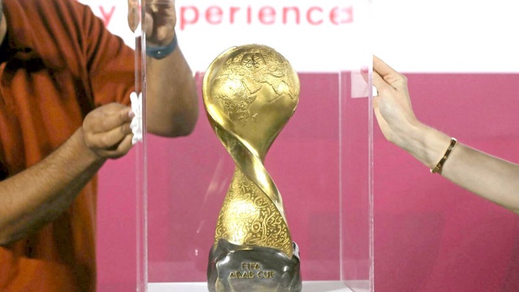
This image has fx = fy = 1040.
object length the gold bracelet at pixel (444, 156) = 0.06 meters
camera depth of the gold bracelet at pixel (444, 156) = 1.51 meters
